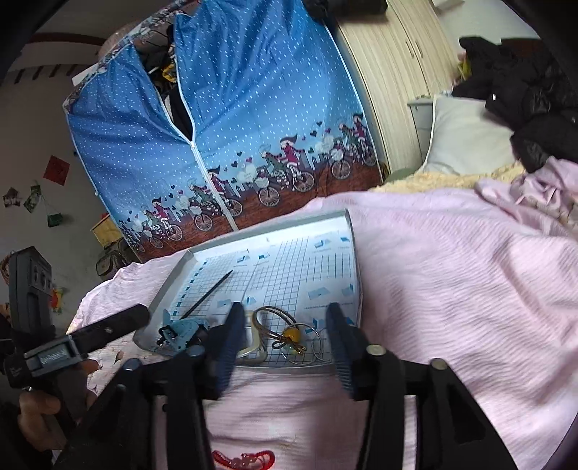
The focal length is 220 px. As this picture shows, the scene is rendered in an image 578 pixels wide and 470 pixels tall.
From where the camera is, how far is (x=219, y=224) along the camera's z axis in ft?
3.56

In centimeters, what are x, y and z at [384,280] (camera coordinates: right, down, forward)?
(10.8, 3.1, 22.5)

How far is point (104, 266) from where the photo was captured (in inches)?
45.58

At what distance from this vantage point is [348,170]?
3.141 ft

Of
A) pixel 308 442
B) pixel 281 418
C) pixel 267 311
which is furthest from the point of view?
pixel 267 311

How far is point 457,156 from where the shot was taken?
429 mm

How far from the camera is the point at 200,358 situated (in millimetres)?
69

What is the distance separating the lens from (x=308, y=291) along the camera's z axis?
10.97 inches

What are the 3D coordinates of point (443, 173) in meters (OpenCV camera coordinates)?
(0.423, -0.209, 0.455)

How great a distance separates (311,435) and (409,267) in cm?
20.2

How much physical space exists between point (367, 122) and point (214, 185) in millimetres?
790

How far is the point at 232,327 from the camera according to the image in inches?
3.60

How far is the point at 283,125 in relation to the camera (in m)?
0.82

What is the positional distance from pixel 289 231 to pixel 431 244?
0.23 meters

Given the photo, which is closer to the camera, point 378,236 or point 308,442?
point 308,442

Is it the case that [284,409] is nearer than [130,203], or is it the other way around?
[284,409]

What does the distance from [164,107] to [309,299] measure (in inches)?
43.49

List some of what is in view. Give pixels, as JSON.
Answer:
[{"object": "amber bead tie", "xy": [289, 334]}]
